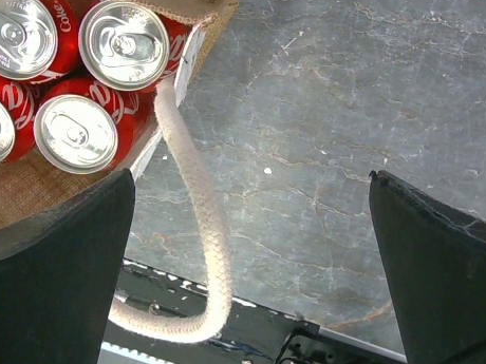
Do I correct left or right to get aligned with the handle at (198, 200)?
Left!

